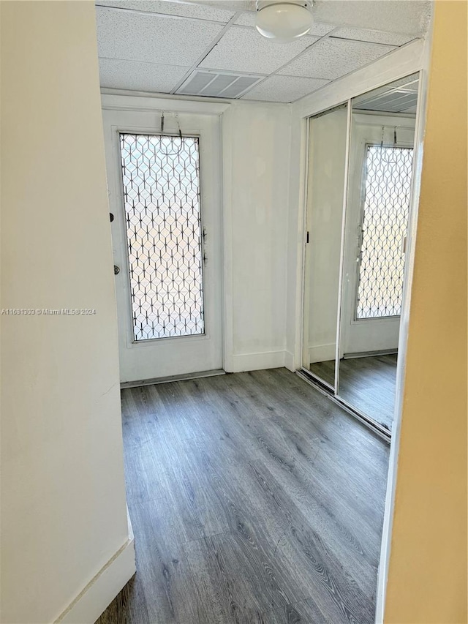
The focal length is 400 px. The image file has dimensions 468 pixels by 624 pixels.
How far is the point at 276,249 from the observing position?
12.6 feet

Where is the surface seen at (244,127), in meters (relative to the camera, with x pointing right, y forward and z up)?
(0.09, 3.53, 1.61)

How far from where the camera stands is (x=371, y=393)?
3.30 metres

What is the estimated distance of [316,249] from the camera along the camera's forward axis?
11.9 feet

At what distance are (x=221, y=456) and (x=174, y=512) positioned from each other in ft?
1.81

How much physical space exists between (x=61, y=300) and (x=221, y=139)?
2.72 meters

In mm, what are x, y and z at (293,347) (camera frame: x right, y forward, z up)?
(582, 3932, -350)

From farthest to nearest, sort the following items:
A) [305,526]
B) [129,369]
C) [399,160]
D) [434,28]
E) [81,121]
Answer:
[129,369] > [399,160] > [305,526] > [81,121] > [434,28]

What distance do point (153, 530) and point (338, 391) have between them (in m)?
1.95

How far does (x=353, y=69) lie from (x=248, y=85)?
0.77 metres

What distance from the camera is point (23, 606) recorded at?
122cm

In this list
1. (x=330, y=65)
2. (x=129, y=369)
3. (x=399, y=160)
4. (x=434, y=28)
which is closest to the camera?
(x=434, y=28)

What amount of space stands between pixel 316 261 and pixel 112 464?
2646 mm

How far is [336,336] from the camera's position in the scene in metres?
3.39

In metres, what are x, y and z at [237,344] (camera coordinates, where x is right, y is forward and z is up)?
(0.03, 3.91, -0.31)

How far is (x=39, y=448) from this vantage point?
1229 millimetres

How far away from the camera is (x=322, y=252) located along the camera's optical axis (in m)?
3.55

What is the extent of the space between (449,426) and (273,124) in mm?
3640

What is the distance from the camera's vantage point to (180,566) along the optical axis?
1771 millimetres

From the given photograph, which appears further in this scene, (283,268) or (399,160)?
(283,268)

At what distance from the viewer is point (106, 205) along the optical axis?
4.47 feet

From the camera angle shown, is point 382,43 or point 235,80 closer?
point 382,43

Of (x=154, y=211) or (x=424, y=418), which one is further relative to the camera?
(x=154, y=211)
